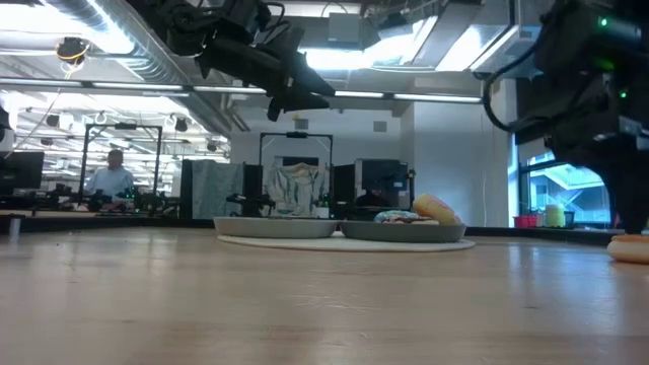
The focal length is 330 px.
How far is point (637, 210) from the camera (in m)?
0.301
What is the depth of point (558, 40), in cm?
32.4
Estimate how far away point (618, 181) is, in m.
0.315
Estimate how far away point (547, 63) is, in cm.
33.3
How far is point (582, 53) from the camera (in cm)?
31.0
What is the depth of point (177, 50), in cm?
51.4
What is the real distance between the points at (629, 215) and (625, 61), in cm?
15.5
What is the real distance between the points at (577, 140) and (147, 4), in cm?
55.3
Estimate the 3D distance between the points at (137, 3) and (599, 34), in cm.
56.4
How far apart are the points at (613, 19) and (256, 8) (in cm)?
46.3
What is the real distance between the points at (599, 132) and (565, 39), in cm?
10.1
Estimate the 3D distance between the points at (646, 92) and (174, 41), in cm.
57.1
